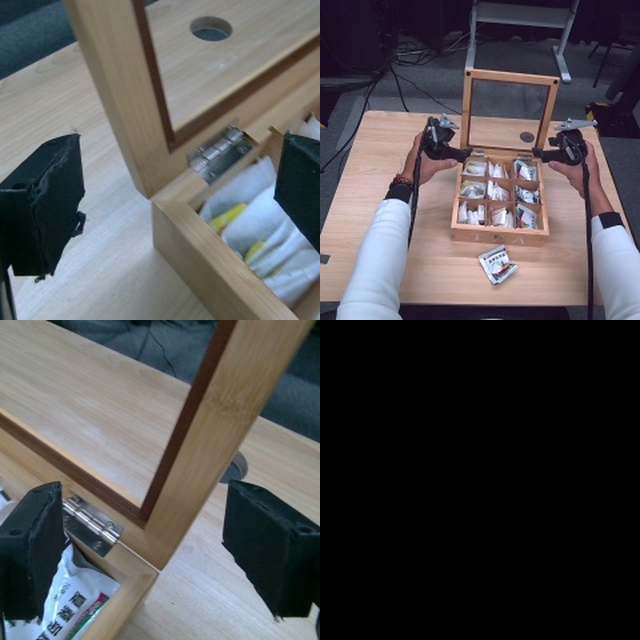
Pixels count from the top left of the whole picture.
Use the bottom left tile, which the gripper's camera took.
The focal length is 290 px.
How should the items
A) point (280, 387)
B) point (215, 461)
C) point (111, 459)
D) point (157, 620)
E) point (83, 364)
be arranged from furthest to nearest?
point (280, 387) → point (83, 364) → point (111, 459) → point (157, 620) → point (215, 461)

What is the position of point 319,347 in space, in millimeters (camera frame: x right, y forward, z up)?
(863, 1718, 729)

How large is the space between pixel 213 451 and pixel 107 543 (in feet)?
0.26

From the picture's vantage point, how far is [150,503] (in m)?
0.13

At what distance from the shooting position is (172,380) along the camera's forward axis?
0.35 m

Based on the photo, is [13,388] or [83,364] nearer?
[13,388]

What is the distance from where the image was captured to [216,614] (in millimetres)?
213

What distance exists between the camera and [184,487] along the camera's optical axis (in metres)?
0.12

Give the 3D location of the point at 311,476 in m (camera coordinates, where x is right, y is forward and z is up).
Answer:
(0.142, 0.298, 0.003)

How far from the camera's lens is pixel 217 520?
25.5 cm

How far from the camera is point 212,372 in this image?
0.10 m

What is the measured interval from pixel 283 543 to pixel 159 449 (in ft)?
0.73

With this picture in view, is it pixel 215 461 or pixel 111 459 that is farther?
pixel 111 459

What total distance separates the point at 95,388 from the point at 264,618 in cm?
27.5

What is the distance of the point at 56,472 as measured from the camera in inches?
6.16

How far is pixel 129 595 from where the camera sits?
13.8cm

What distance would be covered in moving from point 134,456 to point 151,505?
0.503 ft
